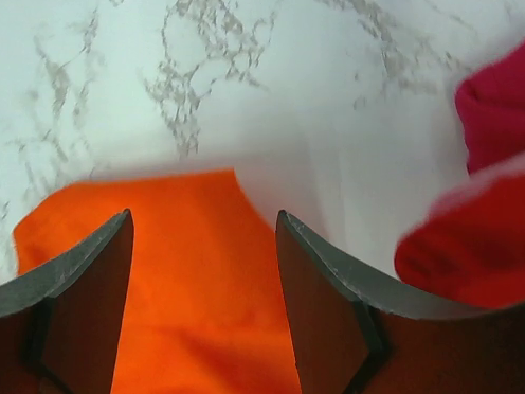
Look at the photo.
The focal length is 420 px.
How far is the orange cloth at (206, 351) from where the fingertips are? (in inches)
3.3
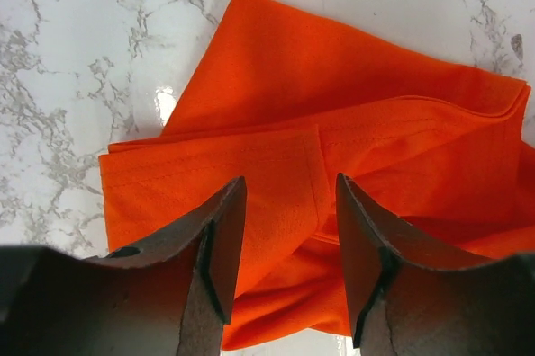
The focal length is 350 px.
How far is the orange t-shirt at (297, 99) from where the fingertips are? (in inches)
2.2
